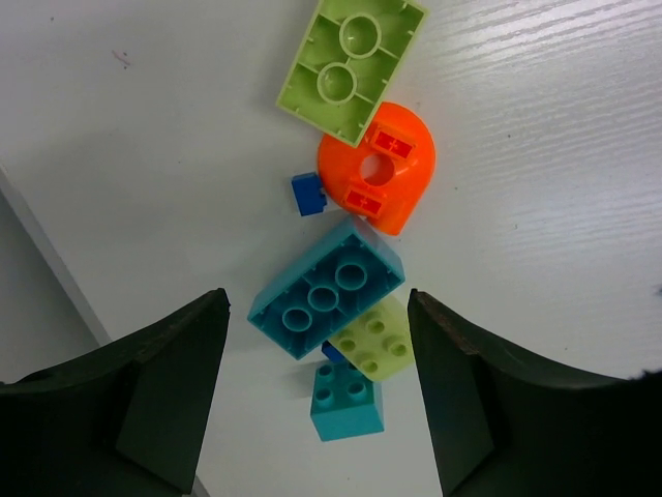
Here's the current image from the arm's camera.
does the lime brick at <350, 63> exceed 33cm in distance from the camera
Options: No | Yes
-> No
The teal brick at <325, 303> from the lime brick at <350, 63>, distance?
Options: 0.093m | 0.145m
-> 0.093m
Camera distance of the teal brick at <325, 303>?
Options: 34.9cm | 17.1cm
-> 17.1cm
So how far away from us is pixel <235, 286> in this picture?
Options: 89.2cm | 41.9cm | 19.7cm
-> 19.7cm
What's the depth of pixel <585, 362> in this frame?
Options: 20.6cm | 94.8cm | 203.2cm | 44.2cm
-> 20.6cm
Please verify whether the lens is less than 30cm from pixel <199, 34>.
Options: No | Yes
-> Yes
